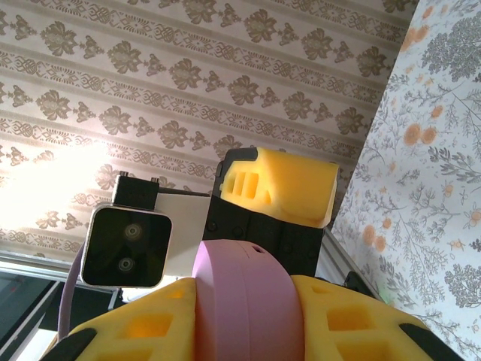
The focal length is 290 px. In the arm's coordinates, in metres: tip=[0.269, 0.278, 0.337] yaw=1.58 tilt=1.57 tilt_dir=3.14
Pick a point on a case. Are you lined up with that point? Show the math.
Case: at (244, 301)
Where the gripper would land if lowered straight down: (246, 292)
Error right in the picture ≈ 0.014 m
Error up in the picture ≈ -0.017 m
Picture right, in the arm's axes = (cos(yaw), sin(yaw)) = (cos(1.58), sin(1.58)) = (-0.009, 1.000)
Picture up, in the arm's axes = (-sin(yaw), cos(yaw)) = (-1.000, -0.009)
Move = error right * picture right + error up * picture up = 0.014 * (-0.009, 1.000) + (-0.017) * (-1.000, -0.009) = (0.017, 0.014) m
New position = tip + move = (0.269, 0.278) + (0.017, 0.014) = (0.286, 0.292) m
Length of the move = sqrt(0.017^2 + 0.014^2) = 0.022 m
Lined up (within 0.02 m)? 0.022 >= 0.02, so no
